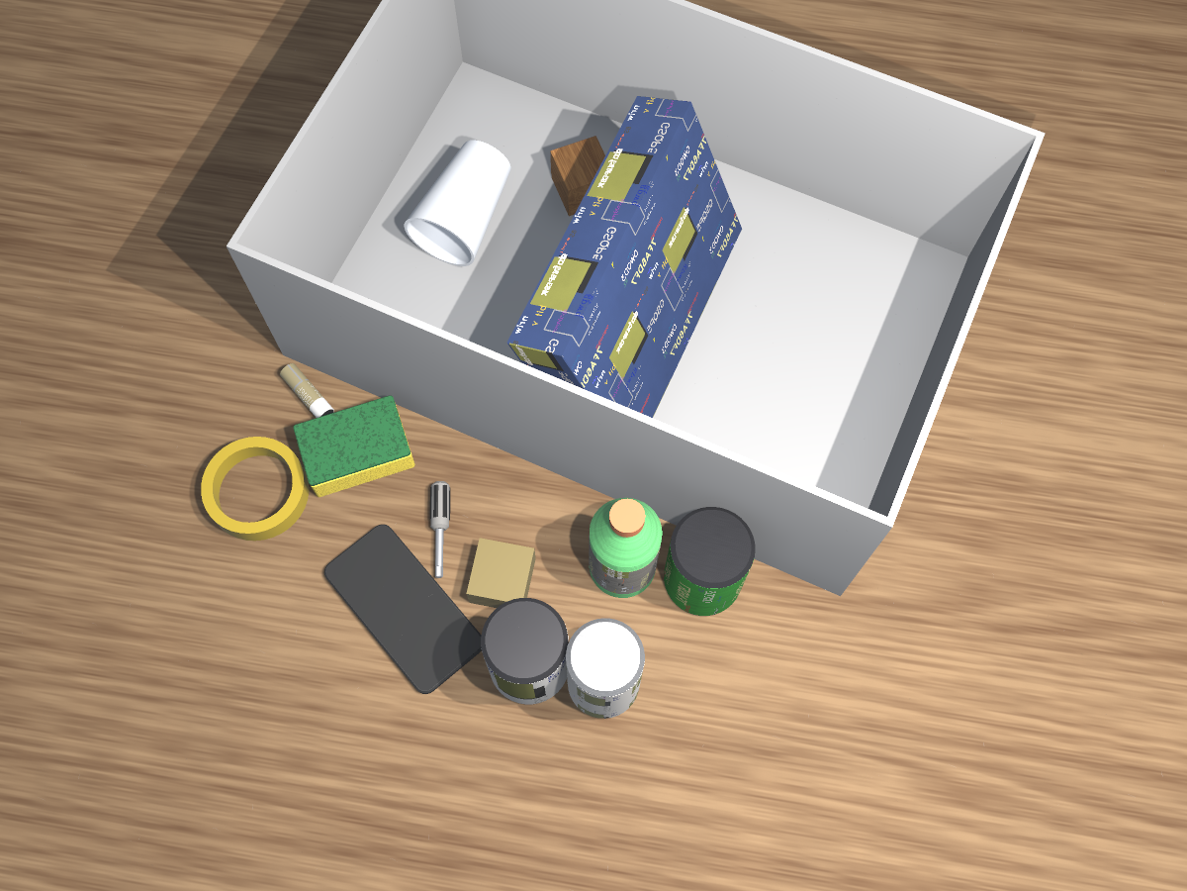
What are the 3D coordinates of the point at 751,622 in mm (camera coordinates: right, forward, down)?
(148, 1203, 165)

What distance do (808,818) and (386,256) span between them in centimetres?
69.3

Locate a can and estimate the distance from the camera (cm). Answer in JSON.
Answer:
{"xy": [708, 560], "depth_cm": 111.0}

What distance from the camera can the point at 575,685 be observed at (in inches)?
42.39

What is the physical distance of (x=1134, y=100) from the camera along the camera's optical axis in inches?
55.63

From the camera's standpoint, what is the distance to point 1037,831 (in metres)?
1.138

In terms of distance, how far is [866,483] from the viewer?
4.100 ft

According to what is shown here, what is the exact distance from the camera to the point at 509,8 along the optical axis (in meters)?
1.300

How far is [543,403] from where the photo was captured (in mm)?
1098

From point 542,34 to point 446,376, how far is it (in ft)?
1.331

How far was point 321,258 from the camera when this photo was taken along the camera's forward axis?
1276 millimetres

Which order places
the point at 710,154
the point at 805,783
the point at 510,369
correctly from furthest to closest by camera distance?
1. the point at 710,154
2. the point at 805,783
3. the point at 510,369

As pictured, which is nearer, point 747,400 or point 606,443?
point 606,443

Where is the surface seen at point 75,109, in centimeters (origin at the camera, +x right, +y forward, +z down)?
(-56.4, 140.1, -36.6)

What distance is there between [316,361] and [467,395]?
7.68 inches

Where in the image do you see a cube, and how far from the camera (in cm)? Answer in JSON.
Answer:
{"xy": [575, 170], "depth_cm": 131.4}

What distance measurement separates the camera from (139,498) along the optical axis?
1.243 meters

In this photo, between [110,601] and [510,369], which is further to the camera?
[110,601]

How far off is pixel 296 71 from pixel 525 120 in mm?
263
